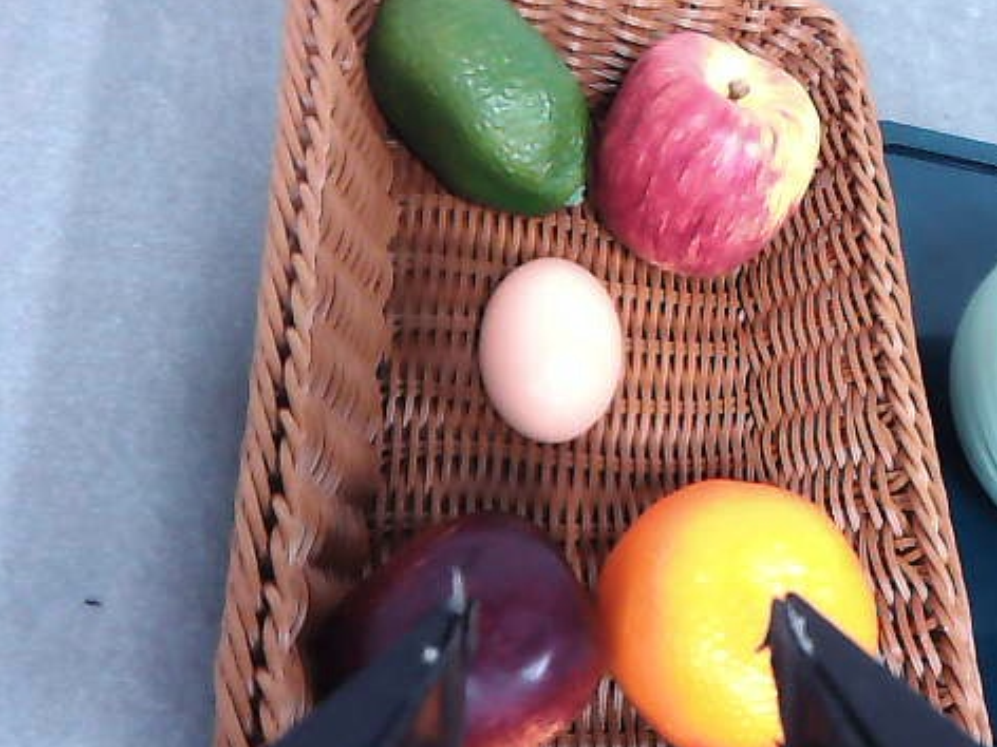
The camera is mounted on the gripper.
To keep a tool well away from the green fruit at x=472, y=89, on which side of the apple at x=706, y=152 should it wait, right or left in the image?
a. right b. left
a. right
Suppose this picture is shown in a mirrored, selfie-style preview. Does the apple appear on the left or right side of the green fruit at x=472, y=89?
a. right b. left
b. left
